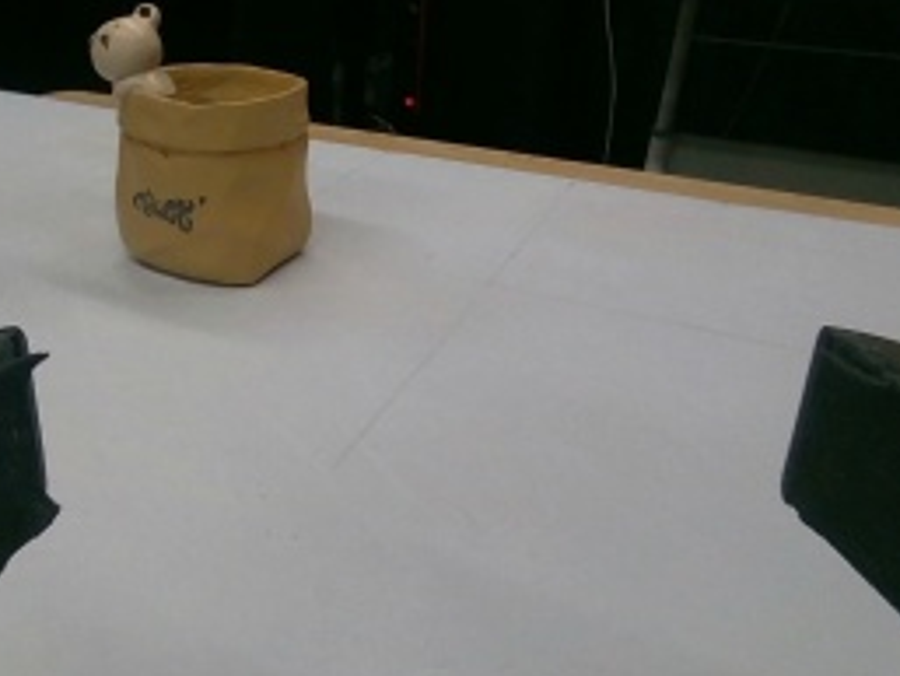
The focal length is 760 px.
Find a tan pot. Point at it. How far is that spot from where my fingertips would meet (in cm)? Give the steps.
Where the fingertips would meet: at (408, 377), depth ≈ 11.2 cm
Tan pot: at (211, 141), depth ≈ 29.1 cm
Forward = object depth − fingertip depth = 29.1 − 11.2 = 17.9 cm
Right of the fingertips ≈ -6.1 cm
Down from the fingertips ≈ -7.9 cm
Total distance = √(forward² + right² + down²) = √(17.9² + (-6.1)² + (-7.9)²) = 20.5 cm
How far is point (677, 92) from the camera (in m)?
1.560
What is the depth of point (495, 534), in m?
0.199
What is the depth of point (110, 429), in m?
0.237
